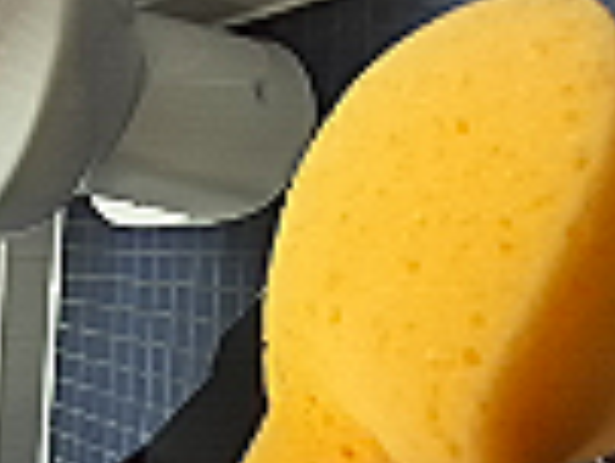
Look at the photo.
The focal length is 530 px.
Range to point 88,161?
53.7cm
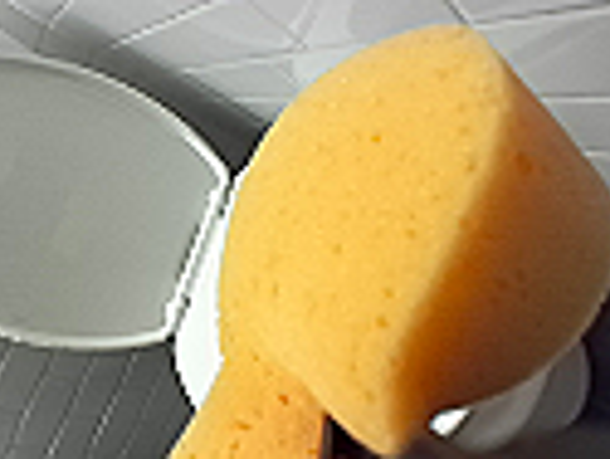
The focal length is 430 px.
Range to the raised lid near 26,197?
55.7cm
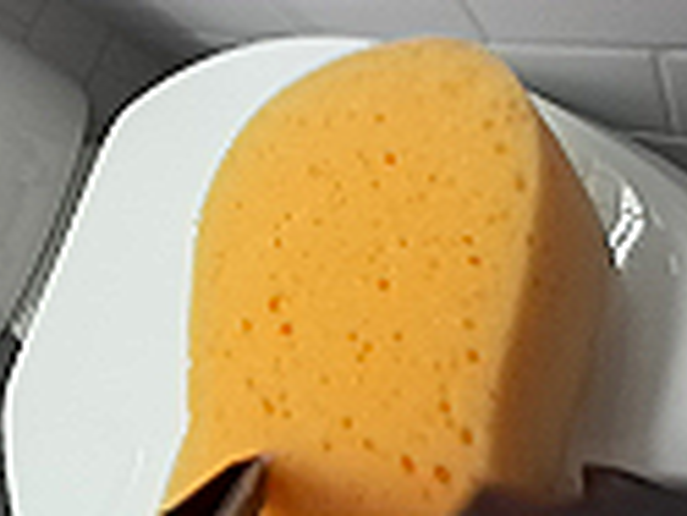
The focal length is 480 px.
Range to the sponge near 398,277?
11.3cm
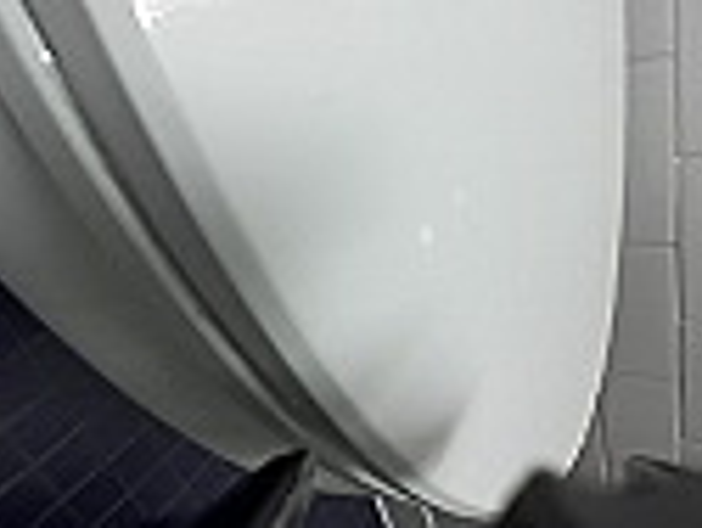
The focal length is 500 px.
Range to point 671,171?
40.9cm
